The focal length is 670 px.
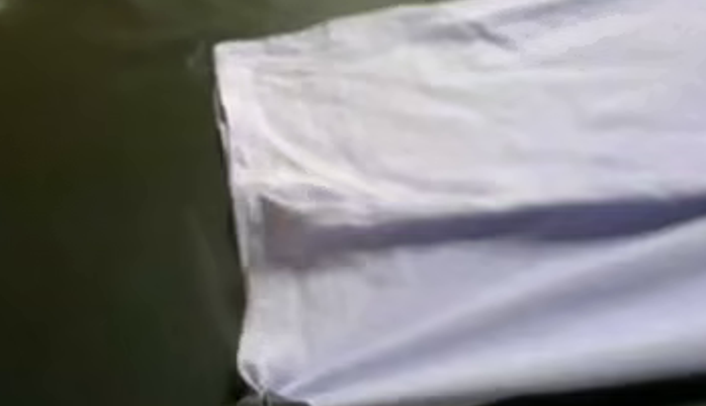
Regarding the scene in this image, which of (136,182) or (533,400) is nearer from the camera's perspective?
(533,400)

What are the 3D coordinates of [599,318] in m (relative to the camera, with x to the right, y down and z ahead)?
(0.096, 0.046, 0.279)

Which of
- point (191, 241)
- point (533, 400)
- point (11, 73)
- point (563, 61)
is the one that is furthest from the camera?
point (11, 73)

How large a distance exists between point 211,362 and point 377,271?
80 mm

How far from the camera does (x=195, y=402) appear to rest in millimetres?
255

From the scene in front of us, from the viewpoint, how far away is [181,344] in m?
0.275

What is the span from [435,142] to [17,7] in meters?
0.416

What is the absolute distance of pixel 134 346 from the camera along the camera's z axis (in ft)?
0.905

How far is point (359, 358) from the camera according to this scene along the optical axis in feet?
0.863

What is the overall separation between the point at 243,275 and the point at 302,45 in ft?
0.622

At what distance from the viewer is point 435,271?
0.289 m

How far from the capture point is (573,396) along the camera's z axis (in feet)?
0.870

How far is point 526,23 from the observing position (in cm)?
41.7

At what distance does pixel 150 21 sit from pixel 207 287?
0.924 feet

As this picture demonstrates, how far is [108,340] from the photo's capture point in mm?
279

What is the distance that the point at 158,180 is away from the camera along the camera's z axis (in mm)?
357

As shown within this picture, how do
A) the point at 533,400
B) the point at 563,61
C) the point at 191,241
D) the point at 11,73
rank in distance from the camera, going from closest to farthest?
the point at 533,400 < the point at 191,241 < the point at 563,61 < the point at 11,73

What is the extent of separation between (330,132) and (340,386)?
0.147 metres

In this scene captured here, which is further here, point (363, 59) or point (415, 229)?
point (363, 59)

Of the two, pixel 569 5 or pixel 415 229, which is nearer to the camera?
pixel 415 229

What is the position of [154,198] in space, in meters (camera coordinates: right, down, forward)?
(-0.107, -0.002, 0.347)

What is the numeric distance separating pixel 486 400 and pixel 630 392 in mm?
51

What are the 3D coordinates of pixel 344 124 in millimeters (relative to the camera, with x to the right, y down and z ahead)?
(-6, -41, 362)
